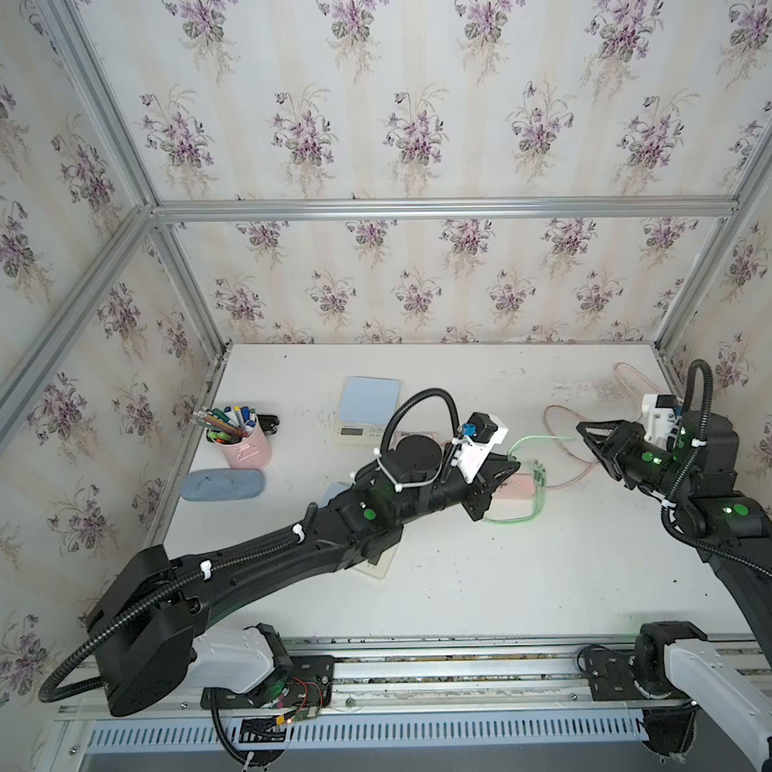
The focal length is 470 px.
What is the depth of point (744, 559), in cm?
49.5
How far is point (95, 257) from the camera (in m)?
0.81
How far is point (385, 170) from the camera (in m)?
0.94
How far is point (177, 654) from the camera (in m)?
0.41
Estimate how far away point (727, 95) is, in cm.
83.6
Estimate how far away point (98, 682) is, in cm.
40.7
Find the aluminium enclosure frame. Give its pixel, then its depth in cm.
(732, 210), 96.0 cm
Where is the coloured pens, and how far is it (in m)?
(228, 424), 0.940 m
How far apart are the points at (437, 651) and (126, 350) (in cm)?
79.2
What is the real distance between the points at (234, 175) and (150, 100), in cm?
16.9
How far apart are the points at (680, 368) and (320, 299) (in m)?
0.94
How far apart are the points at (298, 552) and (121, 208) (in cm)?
77.4
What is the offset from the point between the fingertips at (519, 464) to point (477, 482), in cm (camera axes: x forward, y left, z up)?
-8.1, 7.1, -1.1
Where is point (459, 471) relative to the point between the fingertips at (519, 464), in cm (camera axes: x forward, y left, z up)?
-6.2, 9.4, 0.1
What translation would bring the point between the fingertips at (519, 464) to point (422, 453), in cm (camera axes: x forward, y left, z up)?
-13.7, 14.1, 3.6
